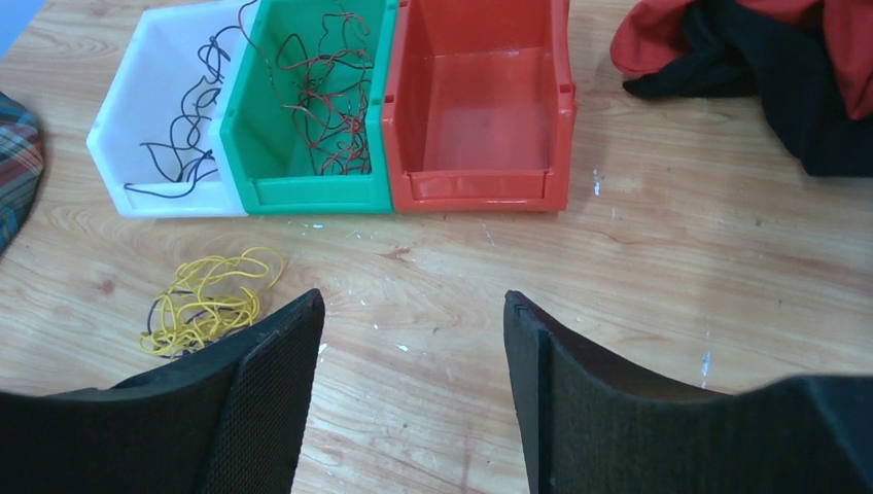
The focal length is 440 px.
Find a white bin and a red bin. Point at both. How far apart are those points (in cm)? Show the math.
White bin: at (174, 184), depth ≈ 35.0 cm
Red bin: at (480, 90), depth ≈ 37.9 cm
Offset across the image ≈ 26.1 cm
Depth offset = 37.9 − 35.0 = 2.9 cm
Straight-line distance = √(offset across the image² + depth offset²) = √(26.1² + 2.9²) = 26.3 cm
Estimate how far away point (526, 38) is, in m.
0.374
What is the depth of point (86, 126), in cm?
47.1
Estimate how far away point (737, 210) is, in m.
0.299
